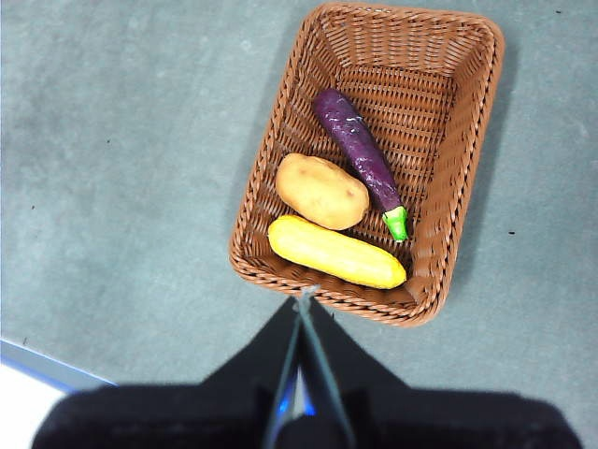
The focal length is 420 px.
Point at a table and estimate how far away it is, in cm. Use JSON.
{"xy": [122, 140], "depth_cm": 50.6}
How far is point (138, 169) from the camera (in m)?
0.492
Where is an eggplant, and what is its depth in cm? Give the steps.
Location: (357, 151)
Edge pixels: (323, 91), (407, 226)
Size in pixels = sqrt((407 - 323)**2 + (226 - 91)**2) = 159 px
Physical size ~ 15.5 cm
Distance from the camera = focal length * physical size / size in pixels = 420 * 15.5 / 159 = 40.9 cm
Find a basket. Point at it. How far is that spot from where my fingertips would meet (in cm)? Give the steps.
Where the fingertips would meet: pixel (306, 304), depth ~ 13.4 cm
Basket: pixel (408, 112), depth ~ 43.8 cm
Forward = object depth - fingertip depth = 43.8 - 13.4 = 30.4 cm
Right of the fingertips ~ 10.6 cm
Down from the fingertips ~ -14.1 cm
Distance = sqrt(forward**2 + right**2 + down**2) = sqrt(30.4**2 + 10.6**2 + (-14.1)**2) = 35.1 cm
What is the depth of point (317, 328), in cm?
10.3
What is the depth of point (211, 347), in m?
0.428
